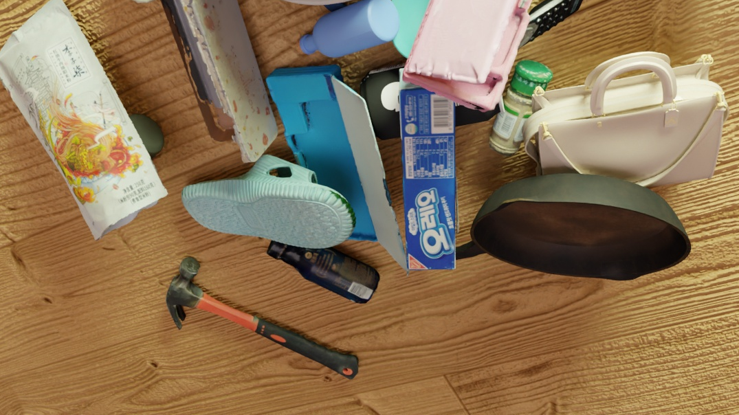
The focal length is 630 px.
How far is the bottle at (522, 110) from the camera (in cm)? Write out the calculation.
Opposite edges: (538, 62), (496, 151)
Physical size across the view ≈ 11.2 cm
Apparent size = √((538 - 496)² + (151 - 62)²) = 98 px
Depth = focal length × physical size / apparent size = 630 × 11.2 / 98 = 72.0 cm
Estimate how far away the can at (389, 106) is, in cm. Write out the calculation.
Opposite edges: (373, 130), (497, 107)
Physical size across the view ≈ 13.9 cm
Apparent size = √((497 - 373)² + (130 - 107)²) = 126 px
Depth = focal length × physical size / apparent size = 630 × 13.9 / 126 = 69.5 cm
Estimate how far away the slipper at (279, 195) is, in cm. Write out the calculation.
Opposite edges: (182, 189), (355, 220)
Physical size across the view ≈ 22.6 cm
Apparent size = √((355 - 182)² + (220 - 189)²) = 176 px
Depth = focal length × physical size / apparent size = 630 × 22.6 / 176 = 80.9 cm
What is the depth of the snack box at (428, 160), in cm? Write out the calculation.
Opposite edges: (424, 89), (429, 269)
Physical size across the view ≈ 19.2 cm
Apparent size = √((429 - 424)² + (269 - 89)²) = 180 px
Depth = focal length × physical size / apparent size = 630 × 19.2 / 180 = 67.2 cm
